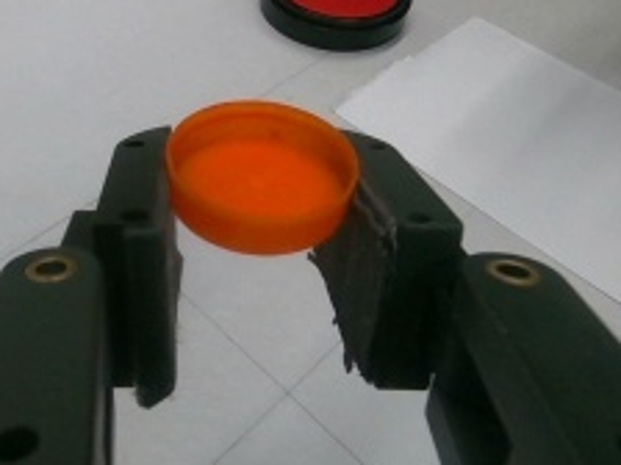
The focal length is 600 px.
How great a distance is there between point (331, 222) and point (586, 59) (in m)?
0.251

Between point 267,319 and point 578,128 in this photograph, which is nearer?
point 267,319

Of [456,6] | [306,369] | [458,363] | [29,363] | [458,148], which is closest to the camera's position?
[29,363]

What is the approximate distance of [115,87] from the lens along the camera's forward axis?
0.236 metres

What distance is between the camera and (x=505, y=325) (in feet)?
0.232

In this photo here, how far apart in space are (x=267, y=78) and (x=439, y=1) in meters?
0.111

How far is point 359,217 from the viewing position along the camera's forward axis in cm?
9.3

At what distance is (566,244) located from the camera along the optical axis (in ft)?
0.739

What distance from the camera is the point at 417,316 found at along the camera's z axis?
9.0 centimetres

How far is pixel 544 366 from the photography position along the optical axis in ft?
0.213

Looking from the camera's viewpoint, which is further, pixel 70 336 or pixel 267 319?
pixel 267 319

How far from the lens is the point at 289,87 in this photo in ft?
0.831

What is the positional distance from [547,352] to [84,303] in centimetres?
5.1

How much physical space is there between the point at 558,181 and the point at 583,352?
0.625 ft

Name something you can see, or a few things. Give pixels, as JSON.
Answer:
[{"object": "orange cap", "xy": [259, 172]}]

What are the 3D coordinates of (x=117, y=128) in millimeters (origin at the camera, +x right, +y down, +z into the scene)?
(-74, -40, 222)

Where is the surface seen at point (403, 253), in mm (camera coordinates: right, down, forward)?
(12, 3, 84)

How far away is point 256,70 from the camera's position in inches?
10.11
